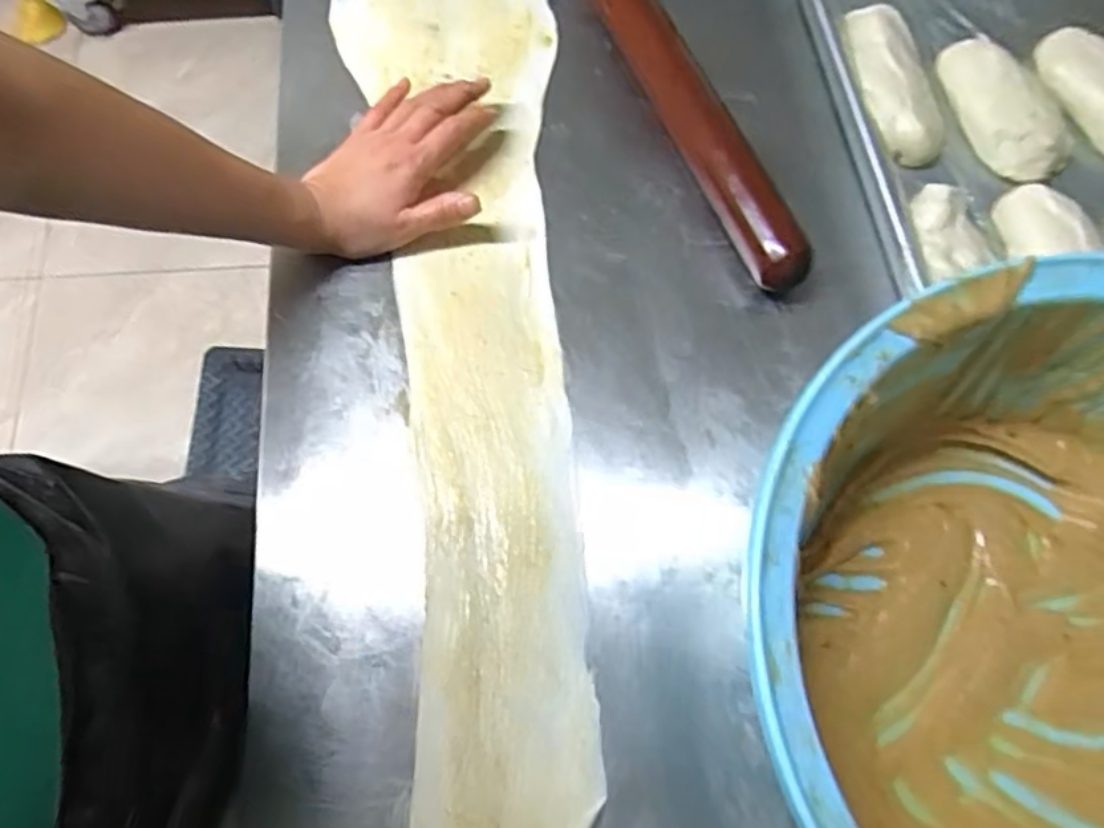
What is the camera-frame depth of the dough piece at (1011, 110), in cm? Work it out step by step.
Edge pixels: (962, 40), (1047, 181)
Physical size across the view ≈ 11.5 cm
Size in the image = sqrt((1047 - 962)^2 + (181 - 40)^2) = 165 px
Focal length ≈ 780 px
Distance = focal length * physical size / size in the image = 780 * 11.5 / 165 = 54.4 cm
